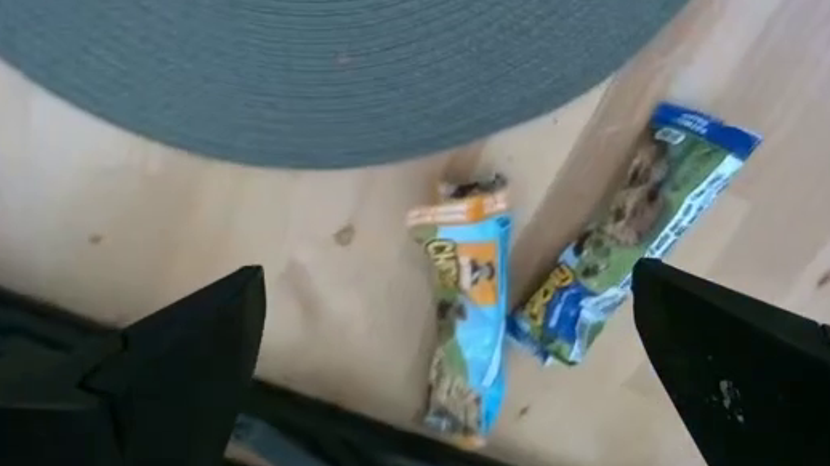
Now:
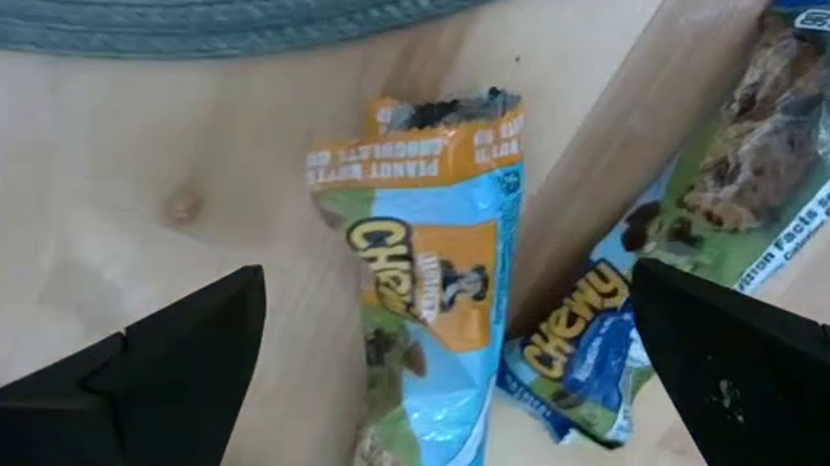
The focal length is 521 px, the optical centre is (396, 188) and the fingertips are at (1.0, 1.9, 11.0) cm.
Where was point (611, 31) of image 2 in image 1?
[559, 142]
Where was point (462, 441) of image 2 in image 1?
[489, 359]
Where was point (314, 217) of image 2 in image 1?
[410, 239]
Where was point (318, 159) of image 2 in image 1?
[412, 213]
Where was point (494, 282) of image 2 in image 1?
[497, 270]
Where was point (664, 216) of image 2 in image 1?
[592, 237]
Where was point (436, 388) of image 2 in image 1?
[472, 326]
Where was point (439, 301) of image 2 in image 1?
[471, 280]
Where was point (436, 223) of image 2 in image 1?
[468, 241]
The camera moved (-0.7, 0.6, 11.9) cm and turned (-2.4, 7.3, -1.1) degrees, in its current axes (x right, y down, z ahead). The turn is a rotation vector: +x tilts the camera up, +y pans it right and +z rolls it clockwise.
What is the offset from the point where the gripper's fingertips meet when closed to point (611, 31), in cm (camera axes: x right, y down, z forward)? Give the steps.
Same point in image 1: (559, 142)
Lens distortion: small
Corrected for the turn = (559, 142) rotated by (2.4, -7.3, 1.1) degrees = (490, 124)
Shift in x = 490 − 611 = -121 px
Pixels from centre = 490 − 396 = 94 px
Depth = (focal length × move right − pixels from centre × move ahead) / shift = (521 × (-0.7) − 94 × 11.9) / (-121) = (-364.7 − 1118.6) / (-121) = -1483.3 / (-121) = 12.3 cm
Right of the camera = (x − centre x) × depth / focal length = (611 − 396) × 12.3 / 521 = 5.1 cm
Down from the camera = (y − centre y) × depth / focal length = (31 − 188) × 12.3 / 521 = -3.7 cm
Offset = (right, down, depth) − fingertips = (5.1, -3.7, 12.3) − (1.0, 1.9, 11.0) = (4.1, -5.6, 1.3) cm
Between the fingers? no
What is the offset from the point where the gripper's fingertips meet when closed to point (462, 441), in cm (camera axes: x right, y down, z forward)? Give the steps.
Same point in image 1: (489, 359)
Lens distortion: small
Corrected for the turn = (489, 359) rotated by (2.4, -7.3, 1.1) degrees = (418, 334)
Shift in y = 334 − 441 = -107 px
Pixels from centre = 334 − 188 = 146 px
Depth = (focal length × move down − pixels from centre × move ahead) / shift = (521 × 0.6 − 146 × 11.9) / (-107) = (312.6 − 1737.4) / (-107) = -1424.8 / (-107) = 13.3 cm
Right of the camera = (x − centre x) × depth / focal length = (462 − 396) × 13.3 / 521 = 1.7 cm
Down from the camera = (y − centre y) × depth / focal length = (441 − 188) × 13.3 / 521 = 6.5 cm
Offset = (right, down, depth) − fingertips = (1.7, 6.5, 13.3) − (1.0, 1.9, 11.0) = (0.7, 4.6, 2.3) cm
Between the fingers? no
